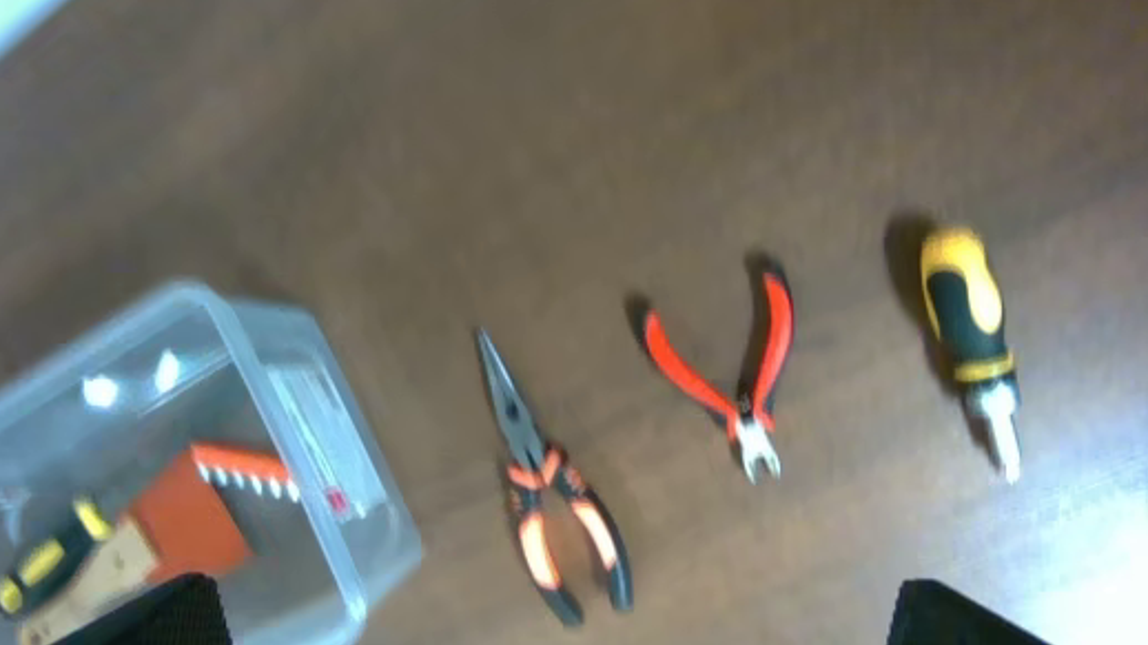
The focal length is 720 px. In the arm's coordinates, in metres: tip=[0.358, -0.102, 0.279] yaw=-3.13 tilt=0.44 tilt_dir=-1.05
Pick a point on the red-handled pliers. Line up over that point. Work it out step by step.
Red-handled pliers: at (743, 415)
Going straight down, the gripper lands at: (682, 392)
Gap right in the image ~ 0.032 m
Gap up in the image ~ -0.009 m
Image right, in the arm's axes = (cos(yaw), sin(yaw)) = (cos(-3.13), sin(-3.13)) = (-1.000, -0.012)
Image up, in the arm's axes = (-sin(yaw), cos(yaw)) = (0.012, -1.000)
Move = gap right * image right + gap up * image up = 0.032 * (-1.000, -0.012) + (-0.009) * (0.012, -1.000) = (-0.032, 0.009) m
Goal = tip + move = (0.358, -0.102) + (-0.032, 0.009) = (0.326, -0.093) m
Distance to move = sqrt((-0.032)**2 + 0.009**2) = 0.033 m
Lined up before the move (within 0.02 m)? 0.033 >= 0.02, so no
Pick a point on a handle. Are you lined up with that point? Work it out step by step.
Handle: at (965, 306)
Going straight down, the gripper lands at: (682, 392)
Gap right in the image ~ 0.127 m
Gap up in the image ~ 0.046 m
Image right, in the arm's axes = (cos(yaw), sin(yaw)) = (cos(-3.13), sin(-3.13)) = (-1.000, -0.012)
Image up, in the arm's axes = (-sin(yaw), cos(yaw)) = (0.012, -1.000)
Move = gap right * image right + gap up * image up = 0.127 * (-1.000, -0.012) + 0.046 * (0.012, -1.000) = (-0.126, -0.048) m
Goal = tip + move = (0.358, -0.102) + (-0.126, -0.048) = (0.232, -0.150) m
Distance to move = sqrt((-0.126)**2 + (-0.048)**2) = 0.135 m
Lined up (within 0.02 m)? 0.135 >= 0.02, so no
